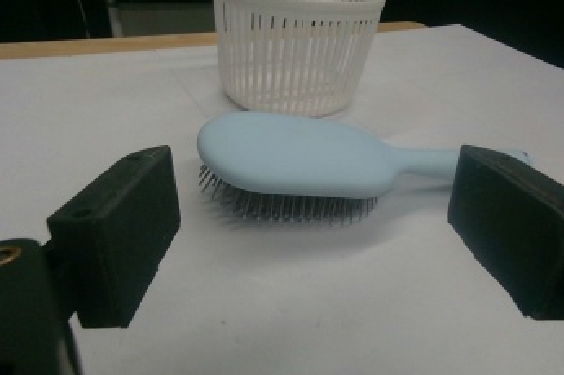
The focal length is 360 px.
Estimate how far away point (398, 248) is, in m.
0.21
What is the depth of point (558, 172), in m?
0.30
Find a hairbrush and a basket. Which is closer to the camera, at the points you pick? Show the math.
Hairbrush: pixel (310, 160), depth ≈ 19.4 cm
Basket: pixel (299, 46), depth ≈ 25.7 cm
Compare the depths: 19.4 < 25.7
Answer: hairbrush
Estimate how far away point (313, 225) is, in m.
0.21
